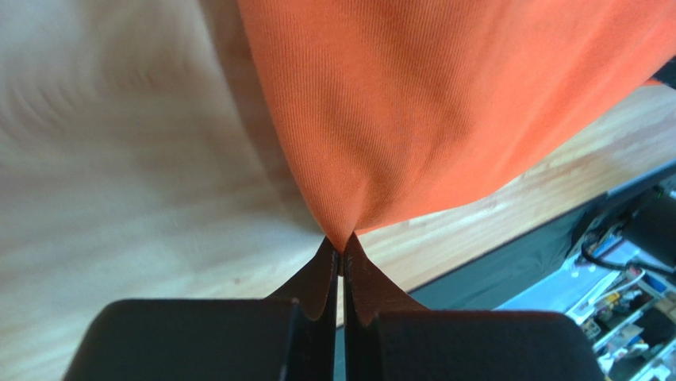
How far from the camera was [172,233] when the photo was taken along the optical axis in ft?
0.368

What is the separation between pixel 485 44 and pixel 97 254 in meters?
0.146

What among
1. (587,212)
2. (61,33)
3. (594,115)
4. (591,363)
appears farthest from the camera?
(587,212)

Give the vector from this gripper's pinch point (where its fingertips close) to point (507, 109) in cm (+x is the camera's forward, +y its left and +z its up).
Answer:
(0.0, -7.3, 5.5)

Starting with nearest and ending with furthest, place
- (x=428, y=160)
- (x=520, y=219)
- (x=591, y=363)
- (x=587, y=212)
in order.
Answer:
(x=591, y=363), (x=428, y=160), (x=520, y=219), (x=587, y=212)

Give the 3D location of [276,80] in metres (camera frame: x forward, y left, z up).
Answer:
(0.093, 0.018, 0.031)

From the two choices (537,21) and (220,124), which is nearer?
(220,124)

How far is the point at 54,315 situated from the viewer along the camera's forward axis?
0.357ft

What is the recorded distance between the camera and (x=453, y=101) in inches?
5.15

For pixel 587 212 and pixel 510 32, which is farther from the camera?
pixel 587 212

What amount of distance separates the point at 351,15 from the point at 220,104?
0.044 m

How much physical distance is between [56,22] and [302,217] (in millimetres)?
93

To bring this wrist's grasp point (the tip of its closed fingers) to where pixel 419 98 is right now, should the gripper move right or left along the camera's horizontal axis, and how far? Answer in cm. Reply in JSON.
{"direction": "right", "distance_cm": 2.9}

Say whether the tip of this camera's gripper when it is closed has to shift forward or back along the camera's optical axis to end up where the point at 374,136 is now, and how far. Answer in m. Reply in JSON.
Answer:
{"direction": "back", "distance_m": 0.025}

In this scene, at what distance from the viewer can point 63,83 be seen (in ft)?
0.245

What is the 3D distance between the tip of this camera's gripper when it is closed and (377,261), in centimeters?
4.9

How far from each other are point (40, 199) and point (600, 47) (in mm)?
216

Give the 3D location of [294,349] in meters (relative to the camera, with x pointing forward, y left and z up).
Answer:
(0.035, 0.005, -0.016)

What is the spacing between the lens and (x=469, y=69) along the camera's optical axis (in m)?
0.125

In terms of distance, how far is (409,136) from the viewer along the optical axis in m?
0.133

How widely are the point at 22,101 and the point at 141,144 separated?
0.96 inches

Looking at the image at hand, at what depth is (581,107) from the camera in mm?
176

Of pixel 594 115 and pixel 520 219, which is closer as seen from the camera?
pixel 594 115

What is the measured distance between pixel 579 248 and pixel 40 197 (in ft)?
1.480

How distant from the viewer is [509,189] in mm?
217

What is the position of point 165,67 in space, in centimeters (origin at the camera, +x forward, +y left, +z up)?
(8.2, 4.3, 3.1)

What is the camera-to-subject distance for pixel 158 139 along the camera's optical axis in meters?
0.092
